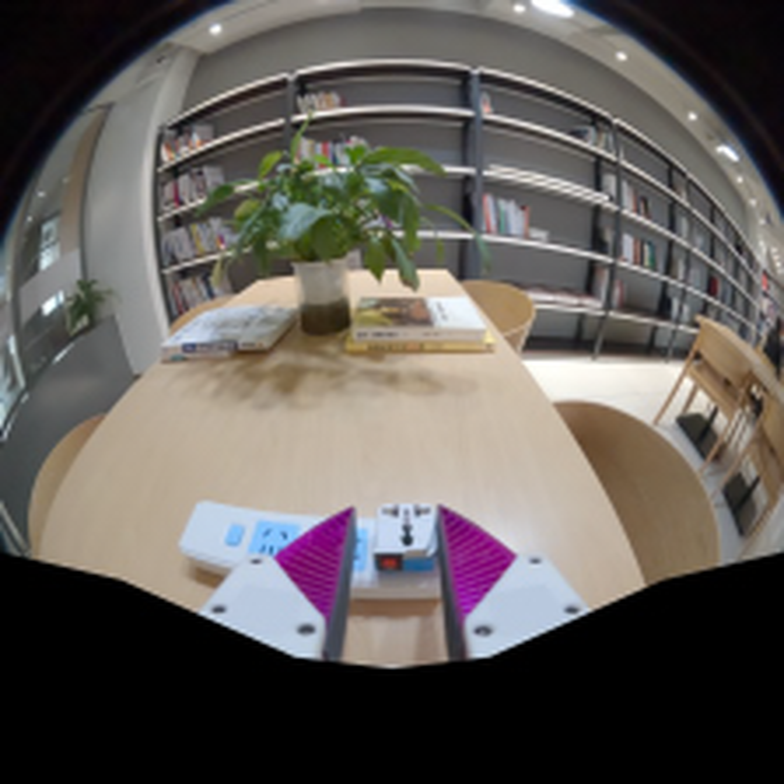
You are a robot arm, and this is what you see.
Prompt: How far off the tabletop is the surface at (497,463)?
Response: 0 mm

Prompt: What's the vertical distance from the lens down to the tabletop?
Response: 211 mm

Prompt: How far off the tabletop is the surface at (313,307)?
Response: 49 mm

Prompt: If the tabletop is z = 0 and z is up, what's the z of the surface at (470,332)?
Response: 33 mm

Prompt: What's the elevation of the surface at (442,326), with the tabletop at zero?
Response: 41 mm

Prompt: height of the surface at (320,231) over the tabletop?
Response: 189 mm

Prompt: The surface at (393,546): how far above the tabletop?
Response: 58 mm

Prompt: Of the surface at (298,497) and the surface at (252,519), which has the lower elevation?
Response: The surface at (298,497)

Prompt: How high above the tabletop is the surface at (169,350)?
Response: 21 mm

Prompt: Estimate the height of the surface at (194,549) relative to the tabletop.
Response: 31 mm

